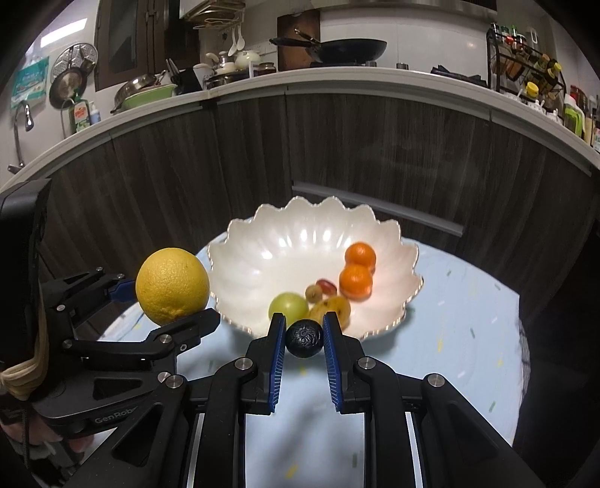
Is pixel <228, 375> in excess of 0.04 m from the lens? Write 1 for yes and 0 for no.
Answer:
1
